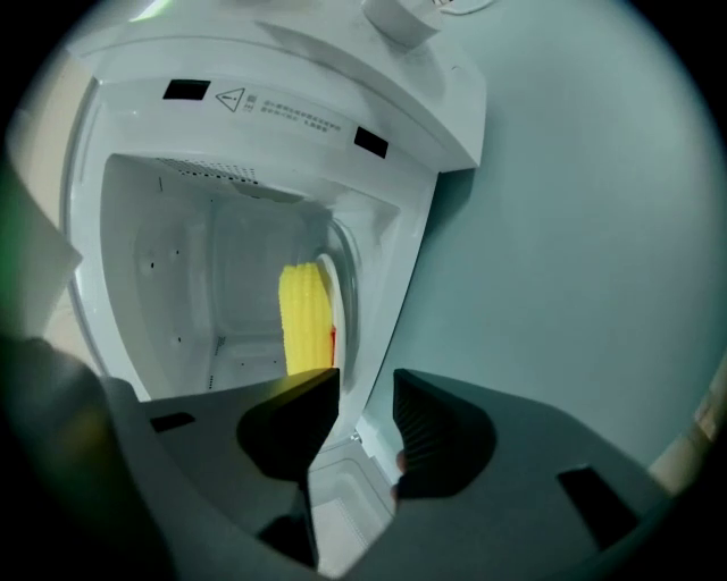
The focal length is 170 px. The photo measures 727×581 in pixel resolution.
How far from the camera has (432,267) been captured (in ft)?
0.472

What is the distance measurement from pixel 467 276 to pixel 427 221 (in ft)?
0.205

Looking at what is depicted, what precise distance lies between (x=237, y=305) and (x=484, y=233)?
0.427 metres

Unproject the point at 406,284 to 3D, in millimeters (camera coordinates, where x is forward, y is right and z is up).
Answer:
(142, 35, 3)

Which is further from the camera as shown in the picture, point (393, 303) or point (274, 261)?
point (274, 261)

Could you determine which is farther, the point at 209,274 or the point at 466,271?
the point at 209,274

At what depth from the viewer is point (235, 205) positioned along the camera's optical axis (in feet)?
0.806

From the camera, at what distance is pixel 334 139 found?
7.4 centimetres

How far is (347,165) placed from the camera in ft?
0.274

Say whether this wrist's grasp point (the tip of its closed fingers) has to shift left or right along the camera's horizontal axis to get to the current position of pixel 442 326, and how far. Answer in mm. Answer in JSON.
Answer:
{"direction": "right", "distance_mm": 72}

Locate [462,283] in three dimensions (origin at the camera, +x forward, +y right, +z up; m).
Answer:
(0.121, 0.075, 0.004)

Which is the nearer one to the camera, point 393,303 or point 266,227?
point 393,303

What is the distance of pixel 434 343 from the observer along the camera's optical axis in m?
0.139

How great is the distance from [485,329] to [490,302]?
0.020m

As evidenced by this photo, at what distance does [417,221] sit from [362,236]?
1.85 inches

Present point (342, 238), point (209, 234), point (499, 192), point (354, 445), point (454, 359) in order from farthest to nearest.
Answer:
point (209, 234)
point (354, 445)
point (342, 238)
point (454, 359)
point (499, 192)

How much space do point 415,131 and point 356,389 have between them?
22.9cm

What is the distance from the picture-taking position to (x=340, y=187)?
9.3 centimetres

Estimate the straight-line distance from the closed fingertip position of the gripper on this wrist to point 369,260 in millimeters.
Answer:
84

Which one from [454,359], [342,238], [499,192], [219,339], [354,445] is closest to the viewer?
[499,192]

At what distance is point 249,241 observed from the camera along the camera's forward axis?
28.8 cm

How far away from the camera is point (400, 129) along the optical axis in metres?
0.077

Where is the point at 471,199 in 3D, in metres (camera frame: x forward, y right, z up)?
(0.111, 0.083, 0.069)

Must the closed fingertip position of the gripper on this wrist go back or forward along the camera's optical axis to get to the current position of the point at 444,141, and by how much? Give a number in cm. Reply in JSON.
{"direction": "back", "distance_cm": 2.8}

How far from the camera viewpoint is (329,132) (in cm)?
7.1

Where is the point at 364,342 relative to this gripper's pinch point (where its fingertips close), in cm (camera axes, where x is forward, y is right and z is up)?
(4.6, 0.6, 0.4)

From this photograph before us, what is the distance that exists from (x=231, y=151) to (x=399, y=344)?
196 mm
